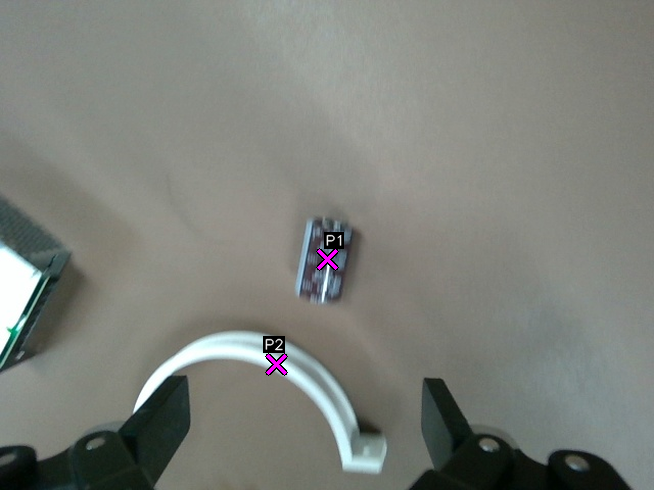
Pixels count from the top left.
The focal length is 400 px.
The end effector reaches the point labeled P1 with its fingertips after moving 1 cm to the right, 5 cm up and 7 cm forward.
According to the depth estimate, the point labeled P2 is 25 cm from the camera.
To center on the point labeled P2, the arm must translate left.
